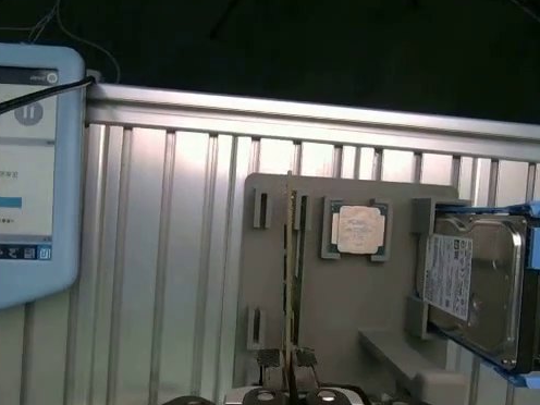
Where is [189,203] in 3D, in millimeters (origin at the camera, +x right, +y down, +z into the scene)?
(-75, 1, 404)

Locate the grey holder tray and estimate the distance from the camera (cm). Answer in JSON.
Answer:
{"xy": [351, 290], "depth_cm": 40.9}

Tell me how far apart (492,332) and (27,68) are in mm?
418

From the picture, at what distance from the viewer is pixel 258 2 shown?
1.24 m

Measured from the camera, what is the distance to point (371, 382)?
40.8cm

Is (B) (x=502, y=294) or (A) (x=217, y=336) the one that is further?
(A) (x=217, y=336)

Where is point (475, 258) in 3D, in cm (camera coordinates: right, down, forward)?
(15.1, 4.1, 31.5)

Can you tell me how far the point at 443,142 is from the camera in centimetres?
42.9

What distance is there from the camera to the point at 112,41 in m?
1.21

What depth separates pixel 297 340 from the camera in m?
0.39

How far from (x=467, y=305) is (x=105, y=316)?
313 mm

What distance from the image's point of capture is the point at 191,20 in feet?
4.01

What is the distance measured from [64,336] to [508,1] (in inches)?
59.34

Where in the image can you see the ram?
(291, 269)

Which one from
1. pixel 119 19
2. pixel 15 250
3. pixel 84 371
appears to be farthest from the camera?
pixel 119 19

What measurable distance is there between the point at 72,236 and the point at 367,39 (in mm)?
1126

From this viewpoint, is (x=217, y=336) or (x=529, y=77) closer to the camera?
(x=217, y=336)

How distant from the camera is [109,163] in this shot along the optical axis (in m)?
0.40

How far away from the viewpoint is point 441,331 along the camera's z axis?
366 millimetres
